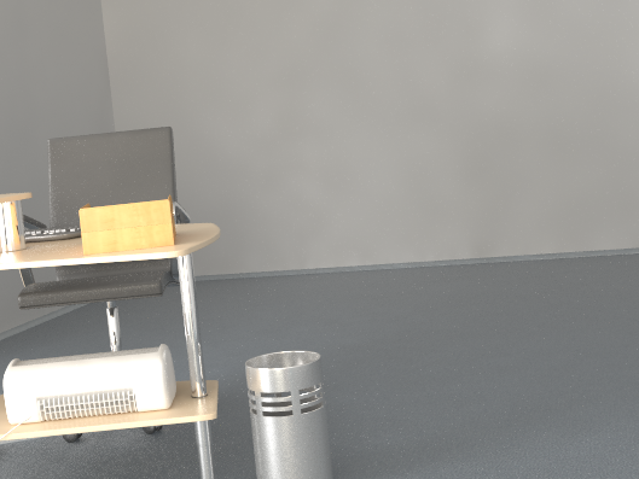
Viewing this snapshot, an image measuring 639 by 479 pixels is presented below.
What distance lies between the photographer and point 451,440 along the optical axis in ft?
10.8

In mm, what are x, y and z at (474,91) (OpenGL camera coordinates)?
(987, 950, -6833)

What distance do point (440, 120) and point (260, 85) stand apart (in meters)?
1.24

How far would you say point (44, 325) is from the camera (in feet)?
20.3

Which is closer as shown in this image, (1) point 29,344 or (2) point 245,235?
(1) point 29,344

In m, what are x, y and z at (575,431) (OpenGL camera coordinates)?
(0.77, -0.57, -3.28)

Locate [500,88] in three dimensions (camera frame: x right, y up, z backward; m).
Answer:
(1.15, 0.96, -6.79)

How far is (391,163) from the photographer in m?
7.02

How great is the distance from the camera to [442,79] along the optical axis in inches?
270

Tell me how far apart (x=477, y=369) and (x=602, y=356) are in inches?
18.9

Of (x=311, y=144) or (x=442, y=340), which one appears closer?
(x=442, y=340)

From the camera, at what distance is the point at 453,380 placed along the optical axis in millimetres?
4022

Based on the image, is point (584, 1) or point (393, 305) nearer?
point (393, 305)

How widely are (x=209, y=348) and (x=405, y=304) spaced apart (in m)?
1.17

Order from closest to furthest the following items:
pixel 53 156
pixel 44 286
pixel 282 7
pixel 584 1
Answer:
pixel 44 286
pixel 53 156
pixel 584 1
pixel 282 7

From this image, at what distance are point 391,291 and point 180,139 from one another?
6.77ft

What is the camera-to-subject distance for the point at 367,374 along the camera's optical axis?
424 centimetres

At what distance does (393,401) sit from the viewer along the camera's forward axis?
3819 millimetres

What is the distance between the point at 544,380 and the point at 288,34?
12.5 feet

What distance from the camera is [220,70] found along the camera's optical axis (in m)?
7.22

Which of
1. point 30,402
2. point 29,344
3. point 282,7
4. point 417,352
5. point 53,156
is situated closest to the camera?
point 30,402

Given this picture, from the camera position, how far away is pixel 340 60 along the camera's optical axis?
23.0 feet

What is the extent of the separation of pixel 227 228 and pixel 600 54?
8.86ft
